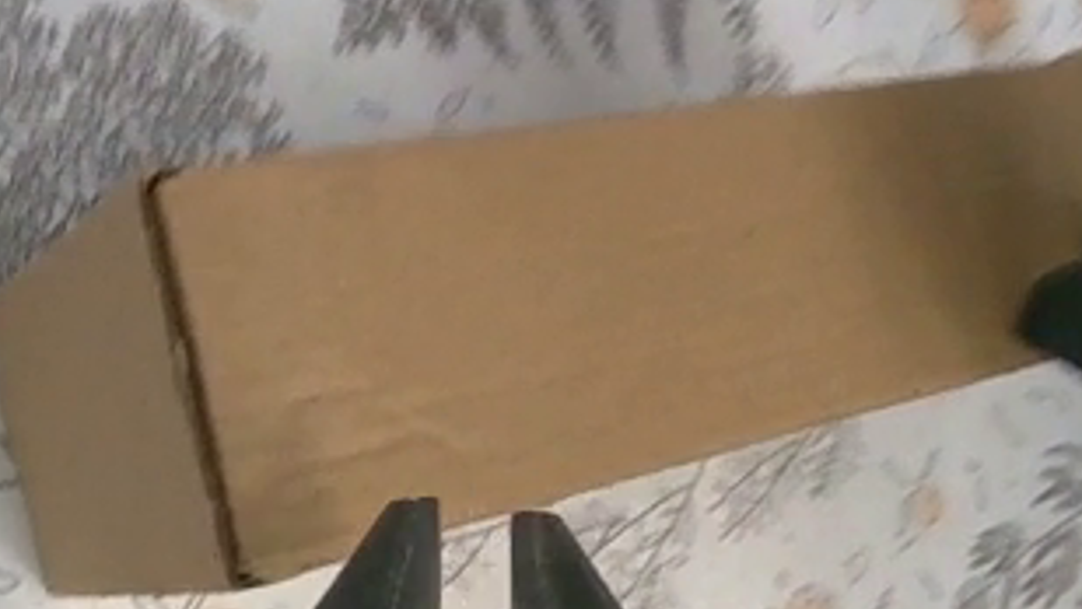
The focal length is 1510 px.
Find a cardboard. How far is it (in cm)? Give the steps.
Location: (502, 320)
Edges: (536, 129), (610, 481)
Size in pixels = sqrt((610 - 536)**2 + (481 - 129)**2) = 360 px
Actual size ~ 4.7 cm
Distance from the camera = focal length * actual size / size in pixels = 1510 * 4.7 / 360 = 19.7 cm
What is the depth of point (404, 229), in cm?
18.9
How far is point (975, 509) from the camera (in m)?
0.359
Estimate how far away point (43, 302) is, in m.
0.217
